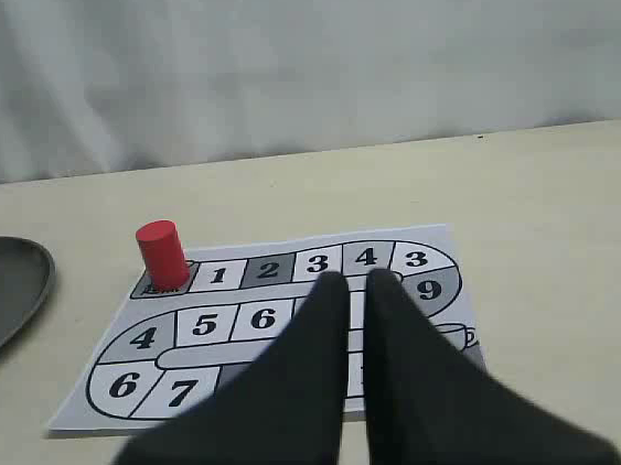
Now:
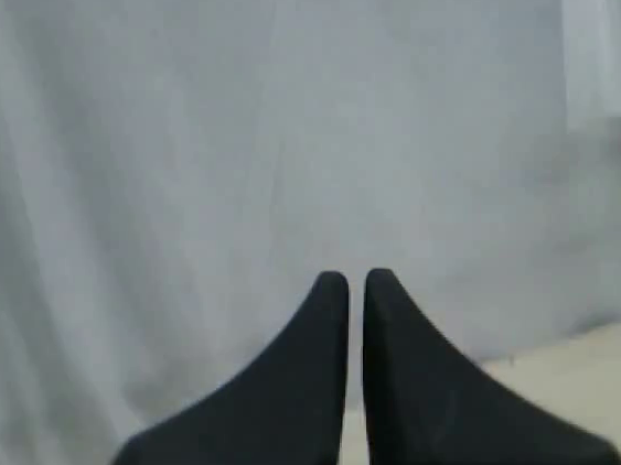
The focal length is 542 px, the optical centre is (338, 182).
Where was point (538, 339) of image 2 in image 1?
[511, 125]
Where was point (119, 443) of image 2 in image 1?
[83, 148]
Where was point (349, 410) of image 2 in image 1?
[313, 158]
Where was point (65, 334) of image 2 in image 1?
[23, 27]
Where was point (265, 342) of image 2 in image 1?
[239, 78]
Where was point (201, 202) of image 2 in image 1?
out of view
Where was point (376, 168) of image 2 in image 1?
out of view
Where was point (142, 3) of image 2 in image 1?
out of view
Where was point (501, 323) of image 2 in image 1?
[480, 103]
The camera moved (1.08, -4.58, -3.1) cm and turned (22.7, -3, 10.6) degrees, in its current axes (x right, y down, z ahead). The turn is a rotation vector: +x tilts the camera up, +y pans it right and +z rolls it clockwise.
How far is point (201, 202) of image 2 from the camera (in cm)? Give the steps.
Match in image 1: out of view, so can't triangulate
Estimated depth ≈ 69.0 cm
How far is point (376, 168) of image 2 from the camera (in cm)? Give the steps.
Match in image 1: out of view, so can't triangulate
Estimated depth ≈ 69.0 cm
